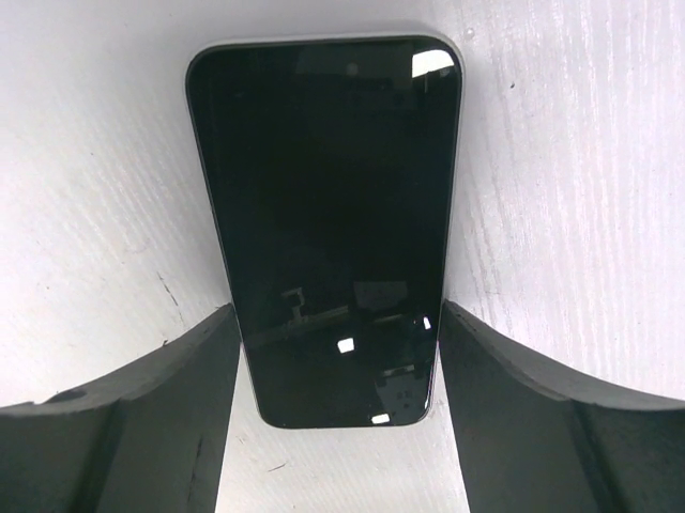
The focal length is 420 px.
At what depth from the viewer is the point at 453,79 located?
105mm

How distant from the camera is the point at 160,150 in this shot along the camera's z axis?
124mm

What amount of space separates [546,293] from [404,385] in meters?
0.06

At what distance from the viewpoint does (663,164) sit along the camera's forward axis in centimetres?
11.8

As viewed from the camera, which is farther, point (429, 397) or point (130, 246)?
point (429, 397)

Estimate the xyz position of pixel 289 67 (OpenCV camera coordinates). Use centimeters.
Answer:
(-1.4, -4.9, 10.5)

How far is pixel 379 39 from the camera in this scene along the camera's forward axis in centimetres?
10.2

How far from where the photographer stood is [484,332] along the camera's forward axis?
0.11 m

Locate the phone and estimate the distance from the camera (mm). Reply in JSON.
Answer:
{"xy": [325, 231], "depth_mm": 128}

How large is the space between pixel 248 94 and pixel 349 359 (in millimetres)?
96

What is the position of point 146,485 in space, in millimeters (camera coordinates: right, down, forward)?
(-36, 41, 75)

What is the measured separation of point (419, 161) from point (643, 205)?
71 mm

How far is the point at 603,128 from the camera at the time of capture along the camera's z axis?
0.11m

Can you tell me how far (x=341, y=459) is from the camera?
0.643ft

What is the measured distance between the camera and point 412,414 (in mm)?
169

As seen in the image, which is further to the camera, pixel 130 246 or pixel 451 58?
pixel 130 246

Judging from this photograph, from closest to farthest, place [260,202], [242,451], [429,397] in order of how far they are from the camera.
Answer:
[260,202] < [429,397] < [242,451]

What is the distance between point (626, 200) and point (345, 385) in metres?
0.11
